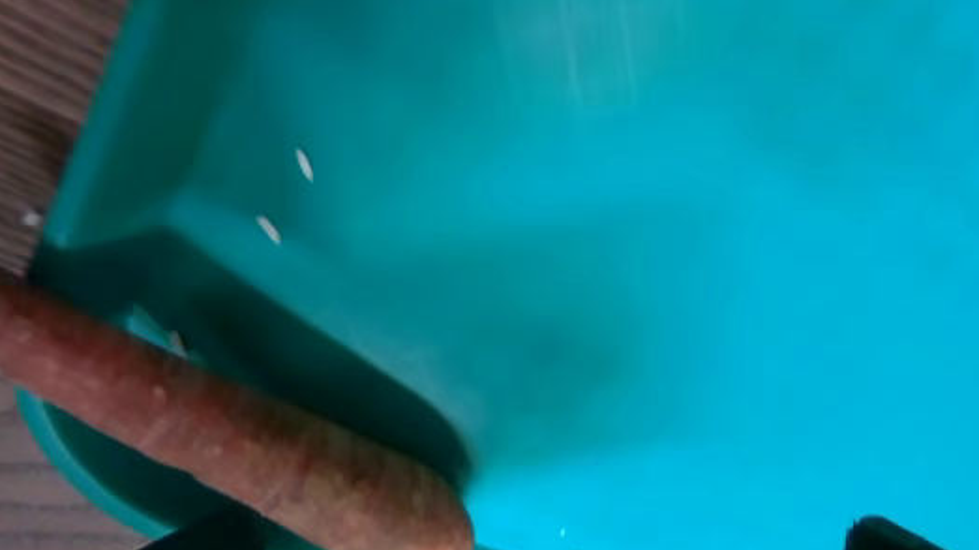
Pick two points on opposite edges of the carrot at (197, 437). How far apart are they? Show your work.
Real size ≈ 1.8 cm
Opposite edges: (182, 468), (225, 381)
Size in the image = √((225 − 182)² + (468 − 381)²) = 97 px
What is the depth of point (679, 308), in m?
0.16
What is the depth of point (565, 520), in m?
0.18
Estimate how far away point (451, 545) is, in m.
0.14
